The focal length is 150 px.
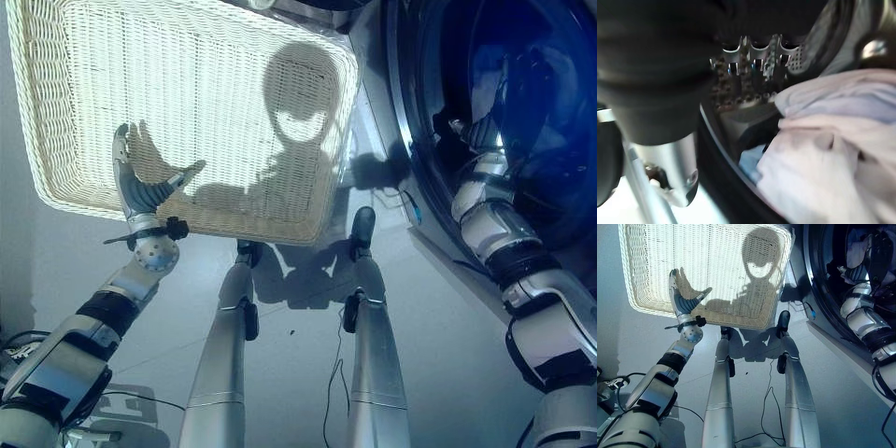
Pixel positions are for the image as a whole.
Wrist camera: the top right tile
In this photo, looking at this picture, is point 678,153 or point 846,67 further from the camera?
point 846,67

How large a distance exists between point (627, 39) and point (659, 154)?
49 millimetres

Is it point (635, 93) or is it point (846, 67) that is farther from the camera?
point (846, 67)

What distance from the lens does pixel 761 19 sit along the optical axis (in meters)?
0.060

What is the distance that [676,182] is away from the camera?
0.081 metres

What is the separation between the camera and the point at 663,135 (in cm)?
6.5

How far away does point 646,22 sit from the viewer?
40 millimetres

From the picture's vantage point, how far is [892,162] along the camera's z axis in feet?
0.344

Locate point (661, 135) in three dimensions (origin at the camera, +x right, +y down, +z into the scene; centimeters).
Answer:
(-3.4, 0.7, 6.5)

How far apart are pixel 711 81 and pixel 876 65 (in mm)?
191

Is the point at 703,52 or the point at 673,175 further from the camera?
the point at 673,175

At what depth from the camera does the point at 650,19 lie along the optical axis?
0.040 m

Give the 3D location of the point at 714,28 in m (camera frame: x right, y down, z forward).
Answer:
(-0.009, -0.033, 0.053)

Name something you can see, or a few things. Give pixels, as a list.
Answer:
- clothes (831, 149)
- drum (723, 88)
- dark door seal (723, 173)

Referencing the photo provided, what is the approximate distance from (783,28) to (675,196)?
0.105 metres

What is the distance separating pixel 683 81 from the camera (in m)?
0.056

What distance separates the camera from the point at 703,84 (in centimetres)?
6.1
